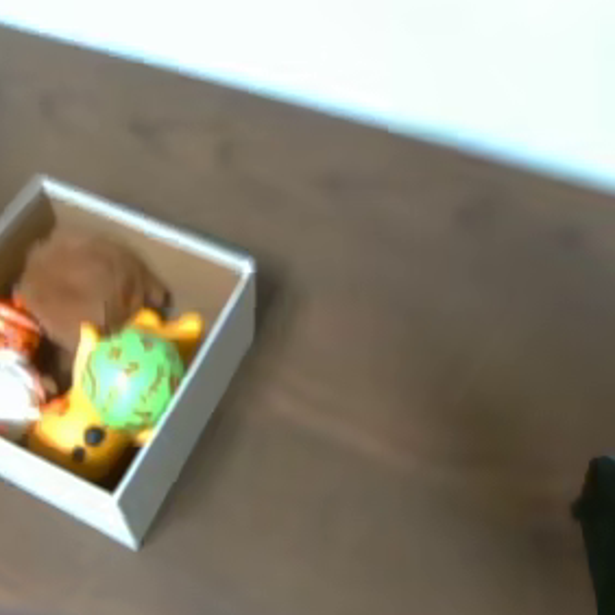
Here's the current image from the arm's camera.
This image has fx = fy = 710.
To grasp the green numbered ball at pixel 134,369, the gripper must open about 56mm.
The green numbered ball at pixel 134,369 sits 426mm from the camera.
